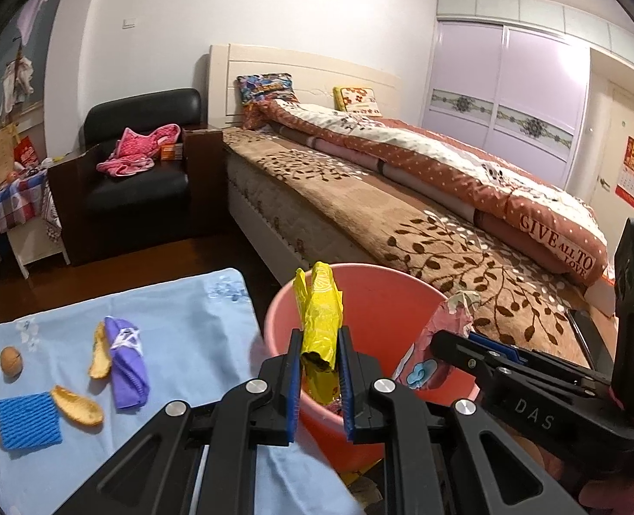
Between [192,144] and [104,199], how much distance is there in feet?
1.60

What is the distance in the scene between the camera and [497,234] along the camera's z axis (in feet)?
1.56

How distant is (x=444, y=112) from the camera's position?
2373mm

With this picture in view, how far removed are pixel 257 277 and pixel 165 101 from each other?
1.27 m

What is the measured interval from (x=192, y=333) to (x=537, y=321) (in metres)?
0.46

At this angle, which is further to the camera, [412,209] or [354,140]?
[354,140]

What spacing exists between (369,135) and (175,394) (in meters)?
0.82

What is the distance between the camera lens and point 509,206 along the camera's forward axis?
0.41 m

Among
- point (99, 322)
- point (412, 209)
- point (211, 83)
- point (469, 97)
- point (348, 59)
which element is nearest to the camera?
point (99, 322)

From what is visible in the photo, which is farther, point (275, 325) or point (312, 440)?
point (275, 325)

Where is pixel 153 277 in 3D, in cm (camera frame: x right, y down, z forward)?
(-72.1, 8.2, 101.1)

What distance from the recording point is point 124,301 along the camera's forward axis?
0.824ft

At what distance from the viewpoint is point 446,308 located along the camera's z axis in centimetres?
17.4

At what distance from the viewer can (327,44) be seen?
63.28 inches

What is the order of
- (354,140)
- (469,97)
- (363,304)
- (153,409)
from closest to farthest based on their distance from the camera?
(153,409) < (363,304) < (354,140) < (469,97)

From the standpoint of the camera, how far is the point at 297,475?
143 millimetres

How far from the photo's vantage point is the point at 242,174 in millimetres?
1037

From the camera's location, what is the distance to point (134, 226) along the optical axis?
1.05 meters

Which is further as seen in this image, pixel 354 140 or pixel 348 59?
pixel 348 59

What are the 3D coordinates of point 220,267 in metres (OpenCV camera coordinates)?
(-0.424, 0.042, 1.119)

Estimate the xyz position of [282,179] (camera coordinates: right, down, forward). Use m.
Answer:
(-0.097, -0.220, 0.726)

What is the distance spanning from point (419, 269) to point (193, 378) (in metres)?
0.35

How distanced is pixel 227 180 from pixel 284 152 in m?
0.44
